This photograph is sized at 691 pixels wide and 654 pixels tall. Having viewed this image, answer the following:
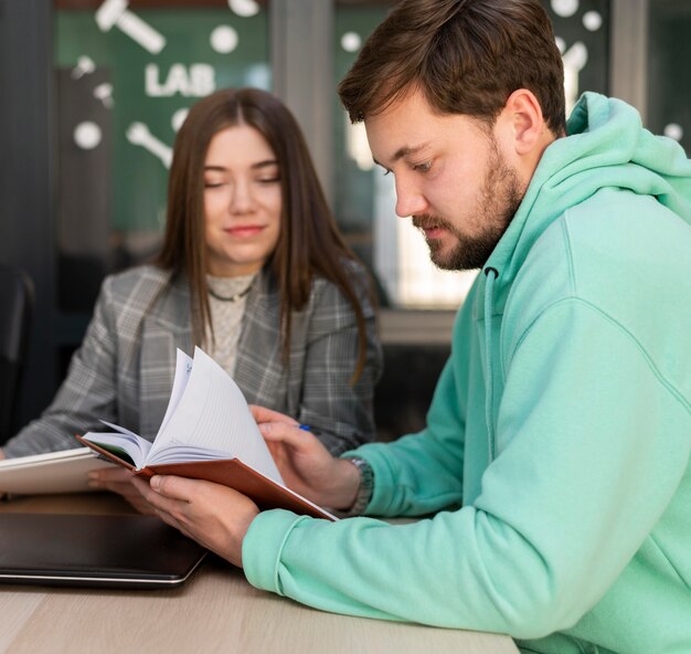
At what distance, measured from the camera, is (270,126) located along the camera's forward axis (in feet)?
6.06

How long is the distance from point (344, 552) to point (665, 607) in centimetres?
33

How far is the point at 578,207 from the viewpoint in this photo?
97cm

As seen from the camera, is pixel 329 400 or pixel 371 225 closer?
pixel 329 400

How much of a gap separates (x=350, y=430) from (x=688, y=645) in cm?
93

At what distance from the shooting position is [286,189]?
1853 mm

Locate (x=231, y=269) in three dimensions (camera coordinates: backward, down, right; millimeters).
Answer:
(-1966, -119, -235)

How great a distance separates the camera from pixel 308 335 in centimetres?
191

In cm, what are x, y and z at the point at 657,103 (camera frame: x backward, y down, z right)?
(-302, -71, 99)

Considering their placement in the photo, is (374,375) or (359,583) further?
(374,375)

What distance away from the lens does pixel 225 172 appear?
1.84 metres

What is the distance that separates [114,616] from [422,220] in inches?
23.2

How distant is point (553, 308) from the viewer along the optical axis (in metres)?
0.87

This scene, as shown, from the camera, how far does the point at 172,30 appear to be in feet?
9.93

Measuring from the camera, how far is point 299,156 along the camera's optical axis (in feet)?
6.07

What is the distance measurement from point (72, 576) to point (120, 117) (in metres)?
2.33

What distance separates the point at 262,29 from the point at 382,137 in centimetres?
204

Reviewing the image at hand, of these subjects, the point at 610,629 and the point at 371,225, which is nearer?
the point at 610,629

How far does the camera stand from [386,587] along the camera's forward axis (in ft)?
2.86

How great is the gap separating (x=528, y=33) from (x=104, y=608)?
0.78m

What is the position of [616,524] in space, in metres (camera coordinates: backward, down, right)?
(-0.84, 0.17, 0.24)

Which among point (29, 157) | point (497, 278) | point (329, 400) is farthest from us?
point (29, 157)

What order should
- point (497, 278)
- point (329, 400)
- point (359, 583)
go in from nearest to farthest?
1. point (359, 583)
2. point (497, 278)
3. point (329, 400)
